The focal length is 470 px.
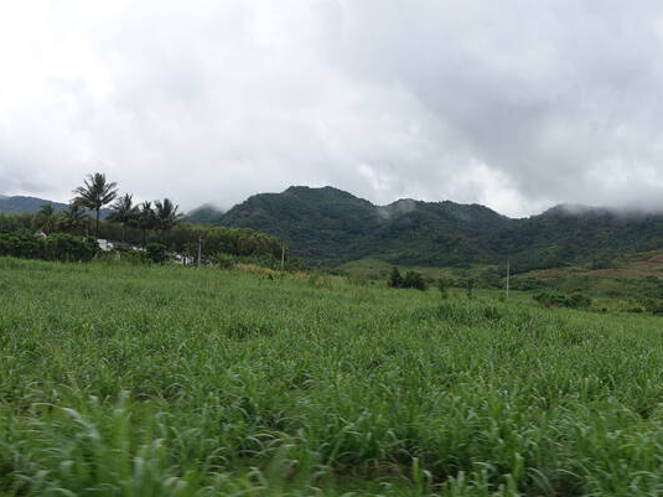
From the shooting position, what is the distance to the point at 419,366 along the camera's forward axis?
4.76m

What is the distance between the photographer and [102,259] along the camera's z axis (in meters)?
27.4

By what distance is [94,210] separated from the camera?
46.4m

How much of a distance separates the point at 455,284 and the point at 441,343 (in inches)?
1379

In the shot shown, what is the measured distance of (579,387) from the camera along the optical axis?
4123 millimetres

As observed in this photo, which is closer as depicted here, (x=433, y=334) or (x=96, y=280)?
(x=433, y=334)

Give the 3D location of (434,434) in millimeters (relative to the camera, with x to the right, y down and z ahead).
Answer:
(618, 1120, 2741)

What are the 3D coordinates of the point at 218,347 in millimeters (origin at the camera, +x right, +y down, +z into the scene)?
(-1238, 1102, 5120)

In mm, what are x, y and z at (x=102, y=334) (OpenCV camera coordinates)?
(-2971, 1123, 6073)

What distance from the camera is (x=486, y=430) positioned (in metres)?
2.76

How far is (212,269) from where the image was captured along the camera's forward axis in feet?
93.8

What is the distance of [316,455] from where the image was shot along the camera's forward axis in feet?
8.03

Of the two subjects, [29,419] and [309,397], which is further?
[309,397]

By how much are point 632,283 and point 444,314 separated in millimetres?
52459

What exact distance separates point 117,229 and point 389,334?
65626 mm

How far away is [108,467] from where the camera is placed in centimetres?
174

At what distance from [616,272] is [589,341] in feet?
198

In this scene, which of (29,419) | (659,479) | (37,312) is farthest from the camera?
(37,312)

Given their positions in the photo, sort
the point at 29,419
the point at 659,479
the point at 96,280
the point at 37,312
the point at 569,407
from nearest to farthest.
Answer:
1. the point at 659,479
2. the point at 29,419
3. the point at 569,407
4. the point at 37,312
5. the point at 96,280

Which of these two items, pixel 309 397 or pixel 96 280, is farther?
pixel 96 280

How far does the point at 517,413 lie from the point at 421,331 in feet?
13.9

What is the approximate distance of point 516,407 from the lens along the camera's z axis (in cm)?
320

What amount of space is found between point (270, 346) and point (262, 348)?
183 mm
